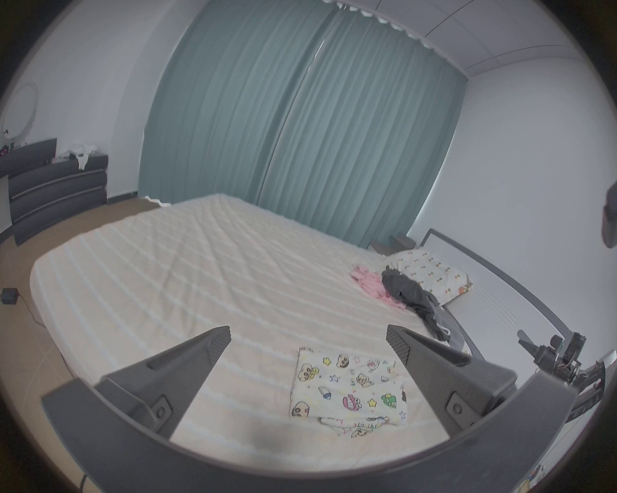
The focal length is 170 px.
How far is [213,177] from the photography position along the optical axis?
151.0 cm

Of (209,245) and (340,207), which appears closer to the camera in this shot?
(209,245)

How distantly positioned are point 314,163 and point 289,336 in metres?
1.479

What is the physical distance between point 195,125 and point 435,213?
2.632 meters

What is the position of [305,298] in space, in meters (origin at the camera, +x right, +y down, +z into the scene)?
(-0.010, 0.196, 0.620)

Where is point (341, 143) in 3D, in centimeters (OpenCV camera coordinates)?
(31.3, -97.7, 140.3)

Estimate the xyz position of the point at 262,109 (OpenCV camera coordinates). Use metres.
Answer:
(-0.432, -1.281, 1.256)

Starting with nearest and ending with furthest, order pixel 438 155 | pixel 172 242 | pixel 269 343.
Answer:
1. pixel 269 343
2. pixel 172 242
3. pixel 438 155

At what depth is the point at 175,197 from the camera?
157.9cm

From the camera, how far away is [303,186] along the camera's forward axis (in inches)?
61.74

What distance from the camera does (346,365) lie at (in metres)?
0.372

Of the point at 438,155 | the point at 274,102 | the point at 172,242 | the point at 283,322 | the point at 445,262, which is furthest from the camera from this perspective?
the point at 438,155

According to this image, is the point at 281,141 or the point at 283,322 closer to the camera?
the point at 283,322

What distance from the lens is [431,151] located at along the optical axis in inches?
55.17

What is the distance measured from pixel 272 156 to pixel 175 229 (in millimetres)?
1136

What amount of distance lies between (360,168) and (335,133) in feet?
1.373

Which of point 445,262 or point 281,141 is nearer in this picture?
point 445,262

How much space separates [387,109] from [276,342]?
6.557 feet

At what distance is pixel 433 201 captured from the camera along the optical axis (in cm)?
148.7

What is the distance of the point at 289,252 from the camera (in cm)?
89.6

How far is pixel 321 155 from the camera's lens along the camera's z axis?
1448mm

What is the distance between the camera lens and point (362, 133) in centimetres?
135.0

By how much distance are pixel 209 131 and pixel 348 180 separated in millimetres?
1506
